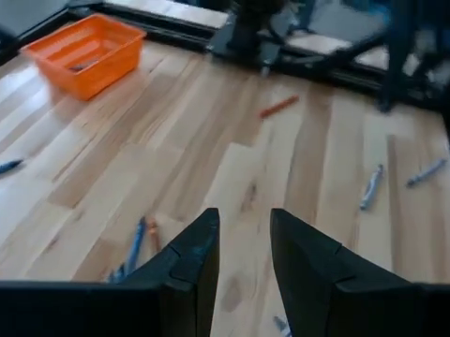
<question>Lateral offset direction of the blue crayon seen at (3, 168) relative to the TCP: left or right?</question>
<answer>left</answer>
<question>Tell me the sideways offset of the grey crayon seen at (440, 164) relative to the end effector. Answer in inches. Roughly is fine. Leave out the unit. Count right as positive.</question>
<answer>12</answer>
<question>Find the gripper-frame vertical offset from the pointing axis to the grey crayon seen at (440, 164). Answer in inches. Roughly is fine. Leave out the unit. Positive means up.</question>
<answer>-3</answer>
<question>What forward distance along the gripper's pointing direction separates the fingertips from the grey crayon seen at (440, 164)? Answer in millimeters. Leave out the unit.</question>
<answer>317</answer>
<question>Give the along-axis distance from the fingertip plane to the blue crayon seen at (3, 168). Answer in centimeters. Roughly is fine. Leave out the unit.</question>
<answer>25</answer>
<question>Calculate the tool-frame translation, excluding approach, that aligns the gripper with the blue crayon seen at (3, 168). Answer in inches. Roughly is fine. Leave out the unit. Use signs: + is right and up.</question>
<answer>(-11, -3)</answer>
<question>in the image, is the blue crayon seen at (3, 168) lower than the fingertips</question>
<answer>no</answer>
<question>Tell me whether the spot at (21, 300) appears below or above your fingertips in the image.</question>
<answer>below</answer>
